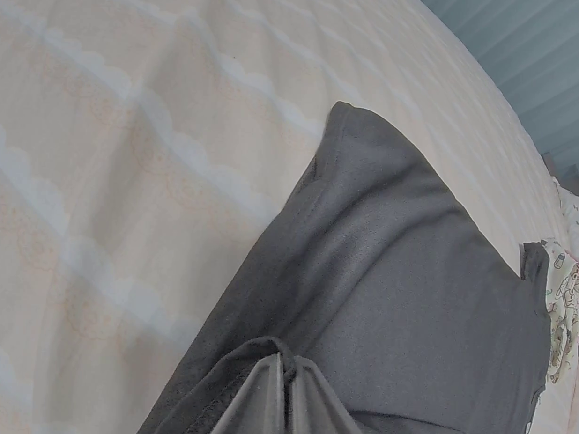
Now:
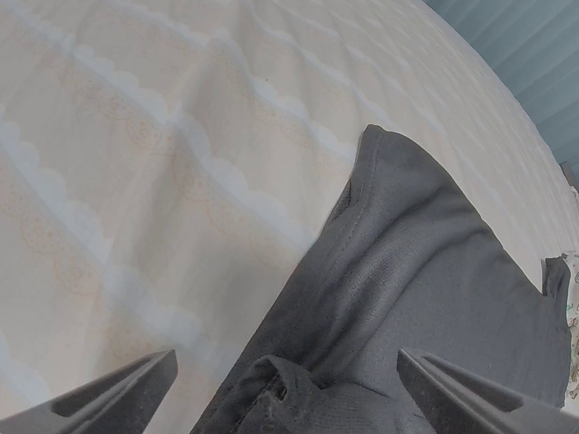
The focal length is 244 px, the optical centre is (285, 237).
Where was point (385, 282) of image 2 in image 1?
[351, 256]
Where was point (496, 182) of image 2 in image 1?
[472, 165]
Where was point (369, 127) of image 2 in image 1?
[337, 104]
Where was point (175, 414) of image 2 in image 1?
[135, 390]
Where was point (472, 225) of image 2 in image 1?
[446, 205]
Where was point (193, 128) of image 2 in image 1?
[154, 103]
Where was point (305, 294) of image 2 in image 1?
[266, 267]
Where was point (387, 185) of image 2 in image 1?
[354, 159]
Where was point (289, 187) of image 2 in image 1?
[252, 161]
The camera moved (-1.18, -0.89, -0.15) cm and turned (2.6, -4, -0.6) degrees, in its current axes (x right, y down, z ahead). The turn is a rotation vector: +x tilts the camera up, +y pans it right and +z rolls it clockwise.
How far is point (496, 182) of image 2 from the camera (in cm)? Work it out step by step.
In image 1: (472, 165)
Lens distortion: too large to triangulate
Depth ≈ 27.5 cm
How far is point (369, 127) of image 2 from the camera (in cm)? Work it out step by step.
In image 1: (337, 104)
Lens distortion: too large to triangulate
Depth ≈ 17.5 cm
